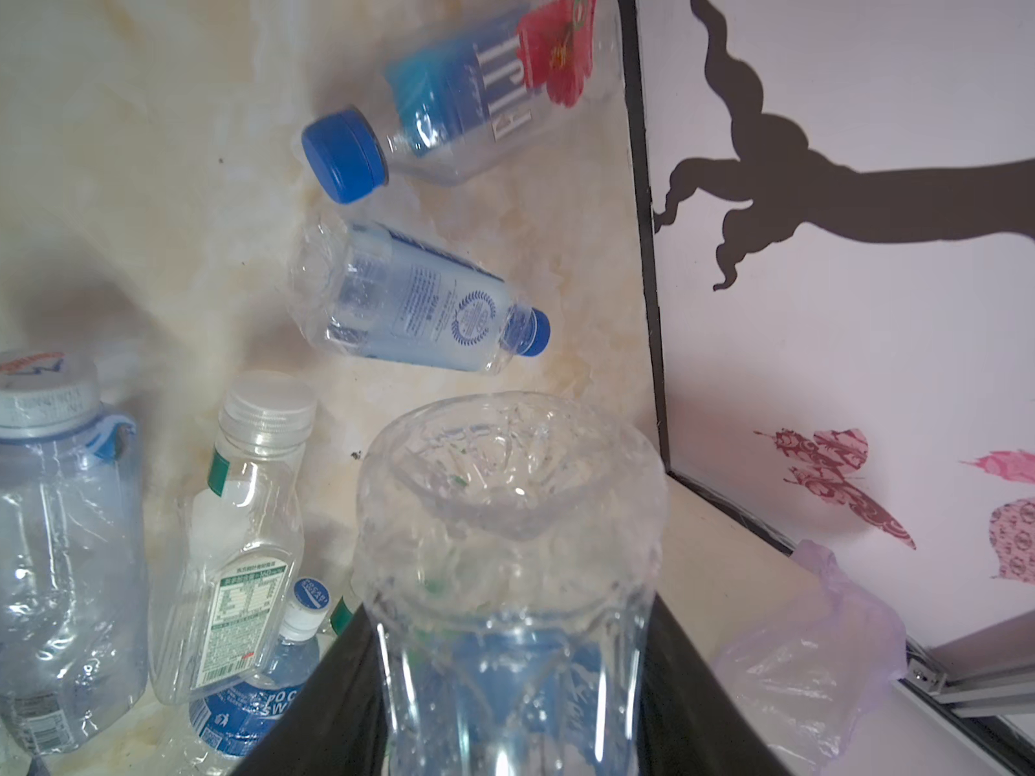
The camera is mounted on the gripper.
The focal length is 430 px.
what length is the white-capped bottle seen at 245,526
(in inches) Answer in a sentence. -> The overall length of the white-capped bottle seen at 245,526 works out to 6.6 inches.
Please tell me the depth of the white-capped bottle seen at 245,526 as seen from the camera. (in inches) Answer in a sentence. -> The camera sees the white-capped bottle seen at 245,526 at a depth of 8.3 inches.
